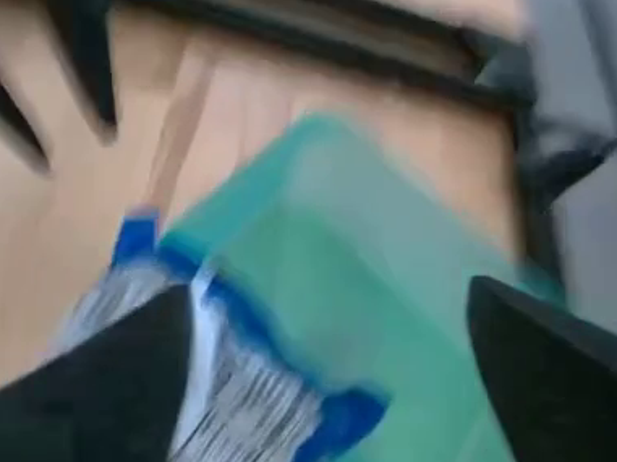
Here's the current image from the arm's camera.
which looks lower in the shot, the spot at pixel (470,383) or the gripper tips The spot at pixel (470,383)
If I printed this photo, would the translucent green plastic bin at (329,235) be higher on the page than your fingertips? Yes
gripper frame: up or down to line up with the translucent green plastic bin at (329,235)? Down
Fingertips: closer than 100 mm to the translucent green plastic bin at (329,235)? No
